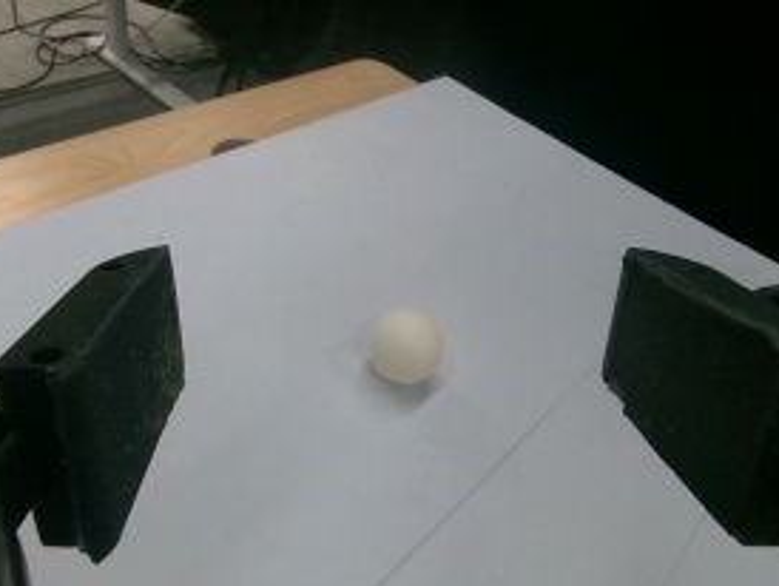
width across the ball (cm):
3.9
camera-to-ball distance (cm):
31.8
